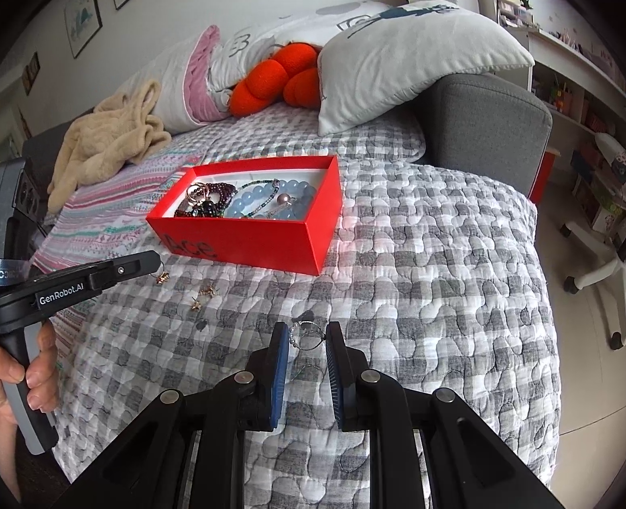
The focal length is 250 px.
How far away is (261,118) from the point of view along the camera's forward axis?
0.602 m

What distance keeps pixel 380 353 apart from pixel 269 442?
92 mm

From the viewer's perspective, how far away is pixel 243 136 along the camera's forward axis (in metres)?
0.506

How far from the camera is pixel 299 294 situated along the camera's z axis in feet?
0.619

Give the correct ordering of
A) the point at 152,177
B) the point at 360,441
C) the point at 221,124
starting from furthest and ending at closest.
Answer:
the point at 221,124 → the point at 152,177 → the point at 360,441

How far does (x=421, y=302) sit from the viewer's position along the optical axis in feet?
0.545

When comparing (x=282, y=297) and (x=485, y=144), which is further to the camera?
(x=485, y=144)

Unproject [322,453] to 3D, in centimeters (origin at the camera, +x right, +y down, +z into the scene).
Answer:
(0.6, 11.4, 10.7)

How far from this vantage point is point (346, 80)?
0.331 metres

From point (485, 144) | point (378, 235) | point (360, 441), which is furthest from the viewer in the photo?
point (485, 144)

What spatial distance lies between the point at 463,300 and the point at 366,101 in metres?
0.338

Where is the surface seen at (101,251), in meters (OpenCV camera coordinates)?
(-0.455, -0.013, 0.386)

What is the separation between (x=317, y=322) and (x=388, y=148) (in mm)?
315

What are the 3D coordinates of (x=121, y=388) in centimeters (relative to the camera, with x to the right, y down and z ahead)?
(-16.8, 11.5, 14.2)

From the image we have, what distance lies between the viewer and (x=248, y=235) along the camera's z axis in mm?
184

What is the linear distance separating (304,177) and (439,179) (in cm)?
16.7

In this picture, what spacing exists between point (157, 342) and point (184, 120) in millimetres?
846

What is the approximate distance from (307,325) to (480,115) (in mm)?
342

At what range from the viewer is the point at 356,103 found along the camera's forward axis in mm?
350

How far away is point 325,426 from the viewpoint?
120 millimetres

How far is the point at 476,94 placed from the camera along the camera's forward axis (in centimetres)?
22.0

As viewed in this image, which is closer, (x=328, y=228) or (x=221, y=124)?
(x=328, y=228)

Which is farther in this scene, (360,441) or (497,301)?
(497,301)
